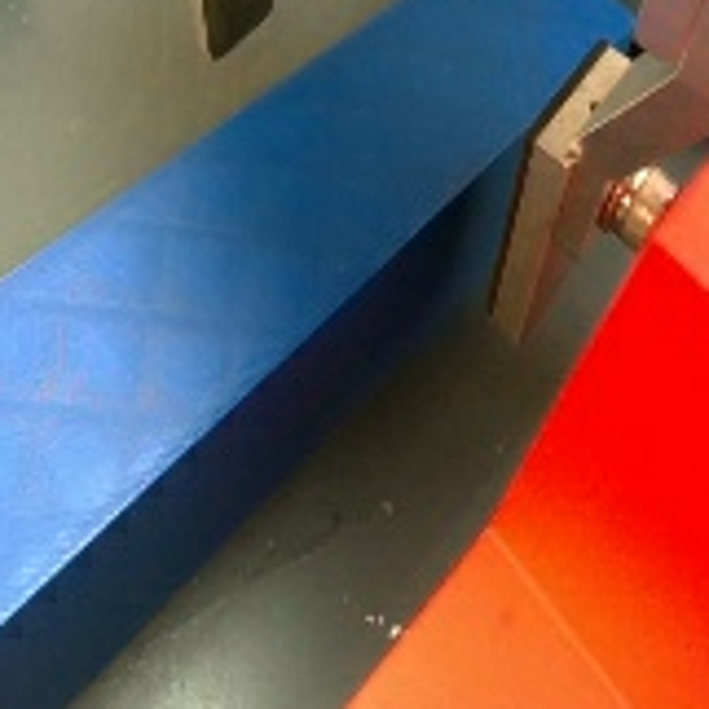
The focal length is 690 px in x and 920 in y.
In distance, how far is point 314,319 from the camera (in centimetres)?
11.1

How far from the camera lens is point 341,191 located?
123 mm

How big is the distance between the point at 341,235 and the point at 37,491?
0.057 metres

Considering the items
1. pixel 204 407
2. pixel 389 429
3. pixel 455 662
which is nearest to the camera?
pixel 455 662

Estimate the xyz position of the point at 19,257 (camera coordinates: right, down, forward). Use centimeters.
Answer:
(-7.6, -1.7, 15.2)

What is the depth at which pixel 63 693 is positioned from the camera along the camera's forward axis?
114 mm

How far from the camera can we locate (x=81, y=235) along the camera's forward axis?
0.112 m

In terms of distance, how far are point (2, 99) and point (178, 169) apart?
0.269ft

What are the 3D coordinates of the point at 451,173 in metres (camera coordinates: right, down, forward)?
(0.018, -0.025, 0.128)

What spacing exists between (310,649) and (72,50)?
13.5 centimetres

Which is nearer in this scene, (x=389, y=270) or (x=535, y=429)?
(x=389, y=270)

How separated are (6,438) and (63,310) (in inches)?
0.69

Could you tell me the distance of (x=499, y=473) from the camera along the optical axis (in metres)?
0.147

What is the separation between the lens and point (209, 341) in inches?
4.21

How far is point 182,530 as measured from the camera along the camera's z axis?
11.4 cm

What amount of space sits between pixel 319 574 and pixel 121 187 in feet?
0.280

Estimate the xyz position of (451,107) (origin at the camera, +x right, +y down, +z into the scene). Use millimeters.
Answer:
(19, -37, 136)

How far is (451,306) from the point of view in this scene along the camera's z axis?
161mm

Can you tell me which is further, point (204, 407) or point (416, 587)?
point (416, 587)

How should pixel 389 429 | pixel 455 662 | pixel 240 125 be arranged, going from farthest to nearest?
pixel 389 429
pixel 240 125
pixel 455 662

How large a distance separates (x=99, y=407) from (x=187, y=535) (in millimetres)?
25

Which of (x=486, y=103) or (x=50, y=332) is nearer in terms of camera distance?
(x=50, y=332)

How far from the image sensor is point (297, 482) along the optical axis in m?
0.140
